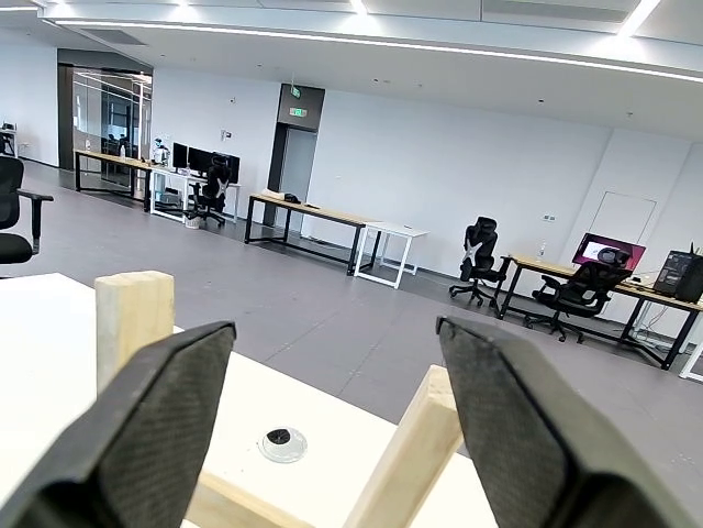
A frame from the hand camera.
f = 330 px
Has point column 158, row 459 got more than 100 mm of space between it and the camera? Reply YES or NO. NO.
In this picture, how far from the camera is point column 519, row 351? 71 mm.
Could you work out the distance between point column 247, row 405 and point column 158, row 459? 383 mm.
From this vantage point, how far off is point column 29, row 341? 448 mm.
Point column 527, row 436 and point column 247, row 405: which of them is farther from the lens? Point column 247, row 405.
